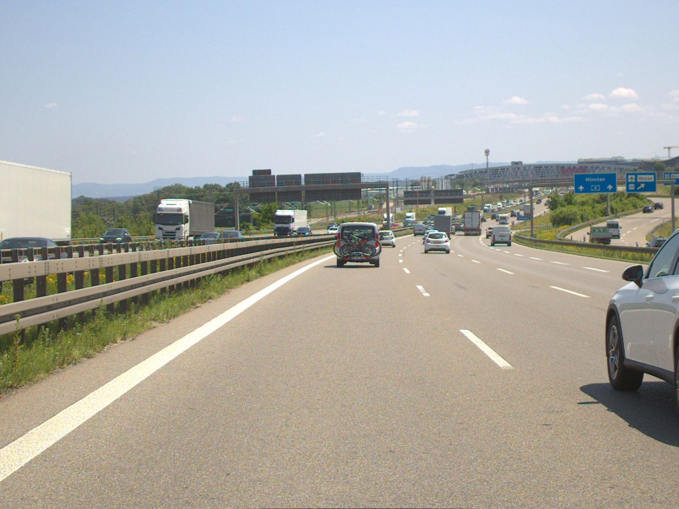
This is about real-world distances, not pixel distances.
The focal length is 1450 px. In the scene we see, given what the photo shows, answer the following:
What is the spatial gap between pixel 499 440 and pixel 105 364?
681cm

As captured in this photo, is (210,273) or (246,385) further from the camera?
(210,273)

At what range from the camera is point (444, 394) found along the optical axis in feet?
44.7

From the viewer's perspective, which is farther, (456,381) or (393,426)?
(456,381)

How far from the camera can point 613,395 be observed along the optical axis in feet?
44.6

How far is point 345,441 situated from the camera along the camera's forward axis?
1053 centimetres

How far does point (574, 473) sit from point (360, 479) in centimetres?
138

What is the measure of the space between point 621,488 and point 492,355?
921cm

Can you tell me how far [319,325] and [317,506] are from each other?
48.9ft

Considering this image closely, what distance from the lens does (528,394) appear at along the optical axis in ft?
44.7

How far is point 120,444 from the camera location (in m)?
10.3

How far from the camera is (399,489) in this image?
28.3 ft

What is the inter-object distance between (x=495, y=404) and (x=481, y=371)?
9.55ft

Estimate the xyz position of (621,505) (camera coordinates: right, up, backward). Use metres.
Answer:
(1.57, -1.39, -8.08)

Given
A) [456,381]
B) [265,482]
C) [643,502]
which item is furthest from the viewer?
[456,381]

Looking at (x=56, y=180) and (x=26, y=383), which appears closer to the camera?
(x=26, y=383)

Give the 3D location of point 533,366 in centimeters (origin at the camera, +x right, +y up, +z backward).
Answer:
(220, -126, -1646)

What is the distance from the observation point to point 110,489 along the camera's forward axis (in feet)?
28.3

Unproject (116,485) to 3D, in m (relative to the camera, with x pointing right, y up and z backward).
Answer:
(-1.33, -1.37, -8.68)

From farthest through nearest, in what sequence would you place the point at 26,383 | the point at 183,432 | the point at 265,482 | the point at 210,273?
1. the point at 210,273
2. the point at 26,383
3. the point at 183,432
4. the point at 265,482

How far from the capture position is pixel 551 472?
9.35 metres

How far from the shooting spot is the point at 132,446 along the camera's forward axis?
10.2 metres

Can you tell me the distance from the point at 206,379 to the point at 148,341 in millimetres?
4646
